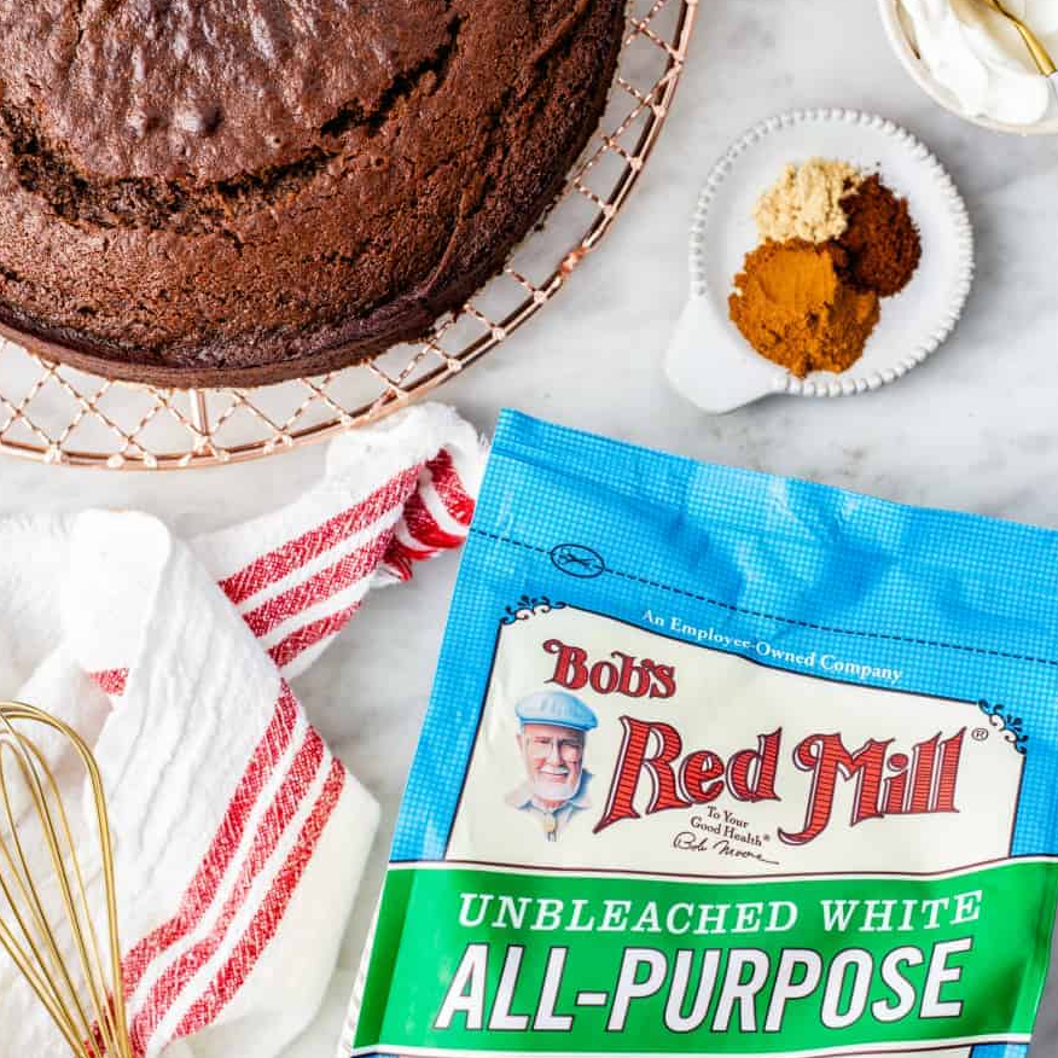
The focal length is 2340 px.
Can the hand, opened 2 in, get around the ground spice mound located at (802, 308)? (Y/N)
Y
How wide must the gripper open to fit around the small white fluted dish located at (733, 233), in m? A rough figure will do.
0.08 m
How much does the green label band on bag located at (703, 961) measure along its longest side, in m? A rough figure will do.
0.17 m
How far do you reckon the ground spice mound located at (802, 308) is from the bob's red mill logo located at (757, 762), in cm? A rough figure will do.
13 cm
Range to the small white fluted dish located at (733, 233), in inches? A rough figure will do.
26 in
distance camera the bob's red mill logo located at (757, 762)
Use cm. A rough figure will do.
62 cm
